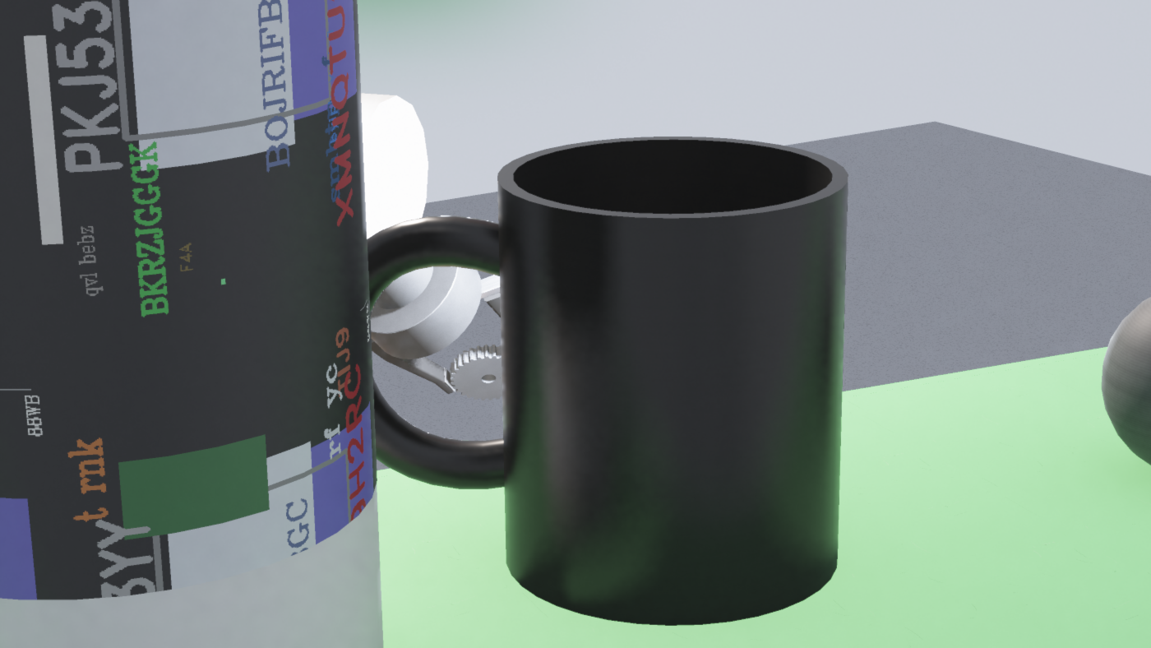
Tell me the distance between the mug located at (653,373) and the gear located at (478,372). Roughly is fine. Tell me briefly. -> That's roughly 113 centimetres.
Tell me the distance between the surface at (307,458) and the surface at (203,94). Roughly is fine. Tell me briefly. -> That's roughly 6 centimetres.
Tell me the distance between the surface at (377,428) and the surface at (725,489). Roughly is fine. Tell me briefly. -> That's roughly 7 centimetres.
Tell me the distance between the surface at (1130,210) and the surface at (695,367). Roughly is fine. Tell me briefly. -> That's roughly 582 centimetres.
